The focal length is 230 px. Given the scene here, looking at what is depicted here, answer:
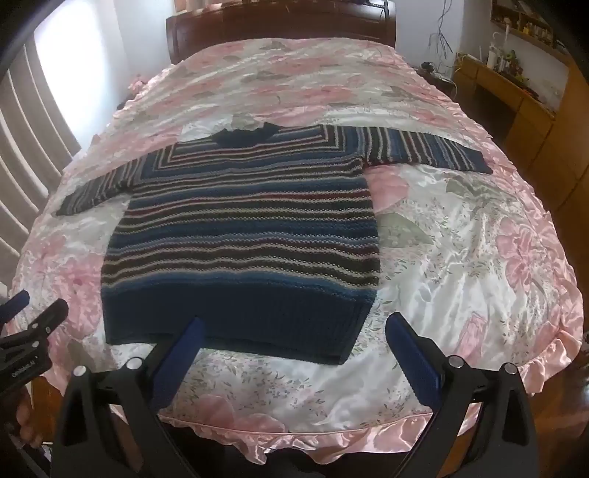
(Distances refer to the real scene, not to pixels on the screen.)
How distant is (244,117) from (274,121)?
0.103 metres

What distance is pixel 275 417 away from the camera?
0.217 m

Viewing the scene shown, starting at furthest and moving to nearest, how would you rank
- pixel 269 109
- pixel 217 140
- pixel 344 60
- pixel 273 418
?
pixel 344 60 > pixel 269 109 > pixel 217 140 > pixel 273 418

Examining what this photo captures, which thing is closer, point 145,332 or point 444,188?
point 145,332

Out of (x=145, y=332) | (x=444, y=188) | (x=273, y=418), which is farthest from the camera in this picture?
(x=444, y=188)

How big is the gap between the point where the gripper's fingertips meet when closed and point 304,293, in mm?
163

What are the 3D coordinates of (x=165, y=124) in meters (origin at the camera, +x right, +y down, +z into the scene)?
(-0.468, -0.457, 0.629)

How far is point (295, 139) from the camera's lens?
505 millimetres

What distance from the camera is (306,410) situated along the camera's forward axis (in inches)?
8.62

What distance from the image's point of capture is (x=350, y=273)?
0.297 meters

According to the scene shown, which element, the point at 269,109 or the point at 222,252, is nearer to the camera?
the point at 222,252

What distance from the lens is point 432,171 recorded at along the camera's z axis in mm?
394

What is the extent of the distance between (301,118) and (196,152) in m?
0.307

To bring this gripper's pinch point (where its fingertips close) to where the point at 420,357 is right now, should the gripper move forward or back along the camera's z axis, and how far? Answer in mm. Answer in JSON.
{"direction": "back", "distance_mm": 56}

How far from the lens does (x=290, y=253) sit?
1.062ft

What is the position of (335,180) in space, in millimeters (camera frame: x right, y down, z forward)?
(76, -128, 402)

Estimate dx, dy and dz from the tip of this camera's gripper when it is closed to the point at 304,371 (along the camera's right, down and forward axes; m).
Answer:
(0.011, 0.111, 0.114)

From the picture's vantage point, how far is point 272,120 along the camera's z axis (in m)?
0.578

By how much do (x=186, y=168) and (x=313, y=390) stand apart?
0.521 meters

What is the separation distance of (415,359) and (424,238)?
0.292m

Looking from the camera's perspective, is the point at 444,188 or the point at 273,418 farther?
the point at 444,188

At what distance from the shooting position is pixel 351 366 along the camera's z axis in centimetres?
24.0

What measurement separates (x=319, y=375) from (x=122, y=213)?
1.680ft

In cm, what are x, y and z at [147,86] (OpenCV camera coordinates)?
(-99.7, -110.4, 97.8)

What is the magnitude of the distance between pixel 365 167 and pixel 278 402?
0.432 meters

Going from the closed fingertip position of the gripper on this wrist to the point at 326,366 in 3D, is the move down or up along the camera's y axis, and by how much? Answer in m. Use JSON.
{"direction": "down", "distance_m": 0.104}

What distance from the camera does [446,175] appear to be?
1.271 feet
